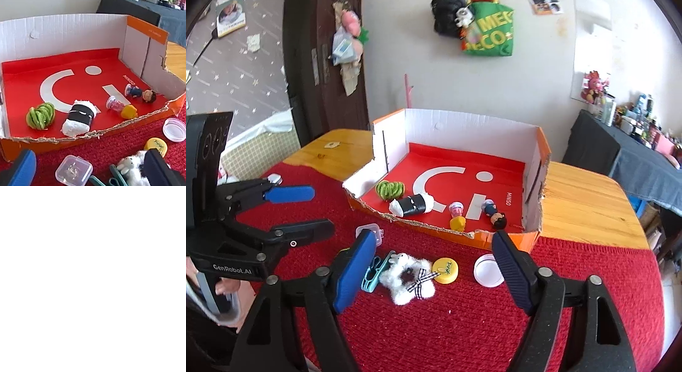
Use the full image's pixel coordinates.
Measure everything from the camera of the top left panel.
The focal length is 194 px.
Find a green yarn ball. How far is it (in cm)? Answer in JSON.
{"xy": [41, 116], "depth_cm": 23.3}
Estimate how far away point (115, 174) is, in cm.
20.5
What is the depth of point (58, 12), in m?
1.32
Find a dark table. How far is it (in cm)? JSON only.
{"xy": [184, 25], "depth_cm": 92.3}
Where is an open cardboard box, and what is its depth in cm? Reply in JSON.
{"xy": [57, 31], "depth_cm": 35.4}
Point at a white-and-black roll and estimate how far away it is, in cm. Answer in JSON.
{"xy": [80, 118], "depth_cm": 24.1}
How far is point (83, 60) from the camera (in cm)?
40.6
